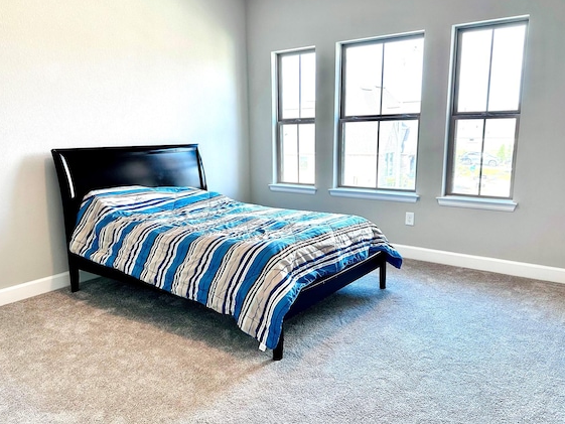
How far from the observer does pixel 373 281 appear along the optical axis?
11.6 feet

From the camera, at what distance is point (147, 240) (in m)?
2.86

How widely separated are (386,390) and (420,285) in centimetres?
152

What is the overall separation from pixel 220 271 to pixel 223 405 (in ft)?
2.46

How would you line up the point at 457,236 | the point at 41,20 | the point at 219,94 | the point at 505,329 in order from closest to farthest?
the point at 505,329
the point at 41,20
the point at 457,236
the point at 219,94

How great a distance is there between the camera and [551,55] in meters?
3.31

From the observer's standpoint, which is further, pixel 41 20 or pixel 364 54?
pixel 364 54

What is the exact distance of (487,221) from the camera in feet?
12.3

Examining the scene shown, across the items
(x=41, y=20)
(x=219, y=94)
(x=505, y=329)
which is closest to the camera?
(x=505, y=329)

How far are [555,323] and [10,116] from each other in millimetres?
3878

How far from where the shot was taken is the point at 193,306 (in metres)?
3.03

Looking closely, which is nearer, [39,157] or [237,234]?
[237,234]

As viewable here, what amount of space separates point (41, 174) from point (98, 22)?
1.31m

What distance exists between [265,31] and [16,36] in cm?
250

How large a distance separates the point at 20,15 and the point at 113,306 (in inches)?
84.8

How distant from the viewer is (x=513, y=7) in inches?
134

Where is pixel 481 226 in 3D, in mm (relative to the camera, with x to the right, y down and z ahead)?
(1693, 121, 3780)

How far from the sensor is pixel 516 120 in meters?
3.56

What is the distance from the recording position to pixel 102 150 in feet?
11.5

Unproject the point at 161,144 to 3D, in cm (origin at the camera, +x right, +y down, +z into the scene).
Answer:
(-114, -63, 409)

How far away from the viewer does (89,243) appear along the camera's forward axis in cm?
319

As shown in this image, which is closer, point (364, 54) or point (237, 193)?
point (364, 54)

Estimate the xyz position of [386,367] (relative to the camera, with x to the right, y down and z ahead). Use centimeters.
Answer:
(53, 80, 227)
